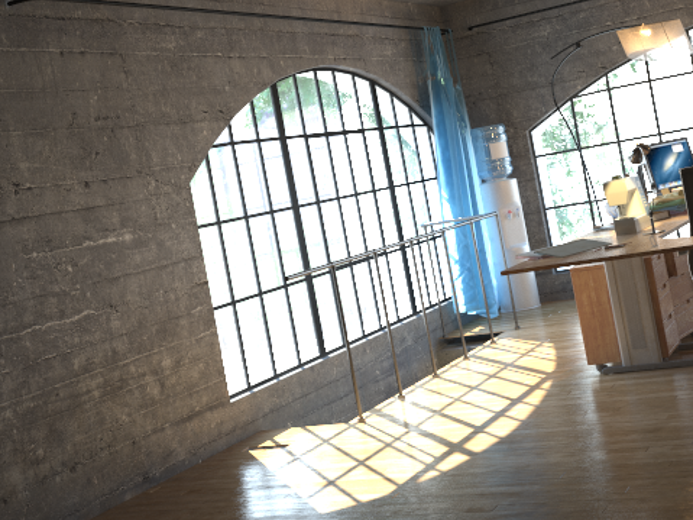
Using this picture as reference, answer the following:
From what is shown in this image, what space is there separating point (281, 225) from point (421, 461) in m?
28.8

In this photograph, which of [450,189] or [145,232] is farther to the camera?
[450,189]

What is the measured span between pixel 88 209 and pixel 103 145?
354mm

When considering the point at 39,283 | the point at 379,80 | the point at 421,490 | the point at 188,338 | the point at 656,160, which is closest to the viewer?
the point at 421,490

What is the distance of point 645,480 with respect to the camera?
15.3ft

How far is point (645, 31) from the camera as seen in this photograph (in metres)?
7.91

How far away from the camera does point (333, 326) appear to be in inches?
1334

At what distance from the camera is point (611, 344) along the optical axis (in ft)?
22.4

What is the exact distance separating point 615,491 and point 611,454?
1.82ft

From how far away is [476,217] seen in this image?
28.6 ft

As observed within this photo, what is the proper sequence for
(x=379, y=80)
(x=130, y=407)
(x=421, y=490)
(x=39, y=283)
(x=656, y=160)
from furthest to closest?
1. (x=379, y=80)
2. (x=656, y=160)
3. (x=130, y=407)
4. (x=39, y=283)
5. (x=421, y=490)

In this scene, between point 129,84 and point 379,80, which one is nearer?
point 129,84

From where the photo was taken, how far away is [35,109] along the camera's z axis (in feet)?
18.2

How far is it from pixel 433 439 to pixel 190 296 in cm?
145

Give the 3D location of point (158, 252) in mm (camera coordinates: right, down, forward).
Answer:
(-933, -36, 6283)

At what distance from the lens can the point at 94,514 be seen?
18.2 ft

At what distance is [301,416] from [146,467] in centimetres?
158

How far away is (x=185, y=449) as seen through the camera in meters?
6.27

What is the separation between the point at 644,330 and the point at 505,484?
207 cm

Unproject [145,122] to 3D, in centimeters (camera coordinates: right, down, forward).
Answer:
(-101, -69, 633)

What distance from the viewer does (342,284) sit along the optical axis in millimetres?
32806

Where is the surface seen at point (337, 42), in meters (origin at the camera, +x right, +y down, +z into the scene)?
(-0.06, -1.46, 8.57)

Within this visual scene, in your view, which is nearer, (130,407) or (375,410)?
(130,407)
